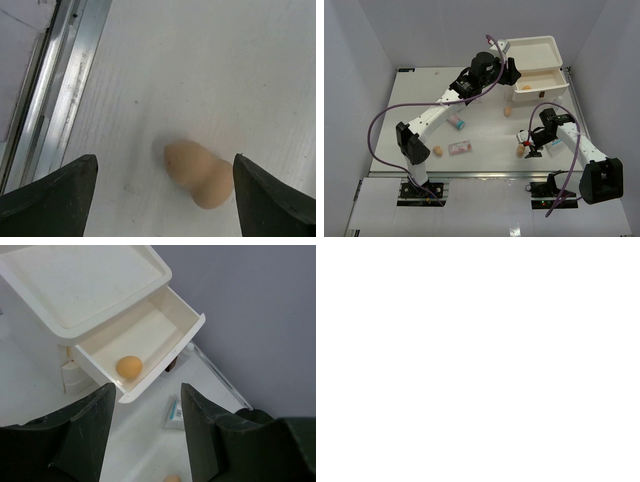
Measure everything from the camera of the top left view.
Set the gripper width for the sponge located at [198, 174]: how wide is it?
3.3 cm
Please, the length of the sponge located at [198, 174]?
5.4 cm
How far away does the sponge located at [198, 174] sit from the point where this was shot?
21.0 cm
